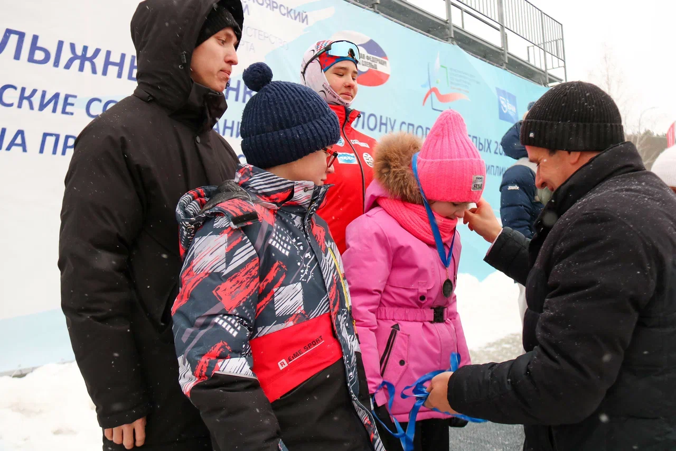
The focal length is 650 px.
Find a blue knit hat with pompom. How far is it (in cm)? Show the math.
Location: (284, 120)
Endpoints: (242, 77), (320, 149)
Size in the image = √((320 - 242)² + (149 - 77)²) = 106 px
Real size ≈ 24.1 cm
Distance = focal length × real size / size in the image = 650 × 24.1 / 106 = 147.8 cm
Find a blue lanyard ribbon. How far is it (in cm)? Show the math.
Location: (433, 219)
Endpoints: (413, 154), (448, 265)
Size in the image = √((448 - 413)² + (265 - 154)²) = 116 px
Real size ≈ 31.9 cm
Distance = focal length × real size / size in the image = 650 × 31.9 / 116 = 178.8 cm
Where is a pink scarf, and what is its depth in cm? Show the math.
Location: (418, 220)
Endpoints: (378, 201), (452, 236)
Size in the image = √((452 - 378)² + (236 - 201)²) = 82 px
Real size ≈ 22.5 cm
Distance = focal length × real size / size in the image = 650 × 22.5 / 82 = 178.4 cm
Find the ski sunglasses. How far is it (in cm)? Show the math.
Location: (337, 52)
Endpoints: (306, 63), (358, 47)
Size in the image = √((358 - 306)² + (63 - 47)²) = 54 px
Real size ≈ 18.6 cm
Distance = focal length × real size / size in the image = 650 × 18.6 / 54 = 223.9 cm
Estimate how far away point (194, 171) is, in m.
1.55
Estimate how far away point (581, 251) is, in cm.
128.0
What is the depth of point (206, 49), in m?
1.58
